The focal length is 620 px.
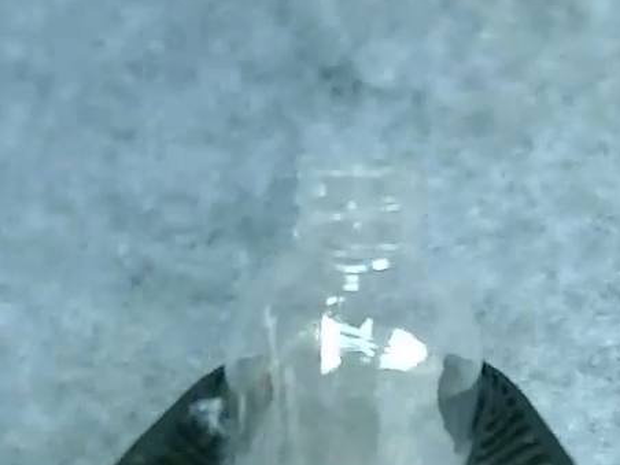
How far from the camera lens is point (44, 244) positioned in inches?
5.01

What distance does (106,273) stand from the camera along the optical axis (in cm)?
12.9

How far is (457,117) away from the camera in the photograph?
0.12m

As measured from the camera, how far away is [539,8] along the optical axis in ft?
0.36

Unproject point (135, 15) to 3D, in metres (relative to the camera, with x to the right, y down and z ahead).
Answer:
(-0.030, -0.038, 0.115)

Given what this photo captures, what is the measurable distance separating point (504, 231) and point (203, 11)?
70 millimetres

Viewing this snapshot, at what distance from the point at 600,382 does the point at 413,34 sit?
86 mm

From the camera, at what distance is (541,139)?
4.64 inches

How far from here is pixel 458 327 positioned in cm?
12.5

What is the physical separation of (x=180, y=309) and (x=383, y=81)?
2.42 inches

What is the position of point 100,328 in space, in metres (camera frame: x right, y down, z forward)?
(-0.043, 0.020, 0.132)

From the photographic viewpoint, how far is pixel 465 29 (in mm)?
113

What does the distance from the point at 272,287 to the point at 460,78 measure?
54 millimetres

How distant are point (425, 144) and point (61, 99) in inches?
2.65

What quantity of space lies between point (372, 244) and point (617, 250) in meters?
0.05

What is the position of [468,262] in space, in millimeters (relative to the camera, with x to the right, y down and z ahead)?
(33, 6, 125)

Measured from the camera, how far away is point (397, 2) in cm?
11.2

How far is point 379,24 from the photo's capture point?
0.11 meters
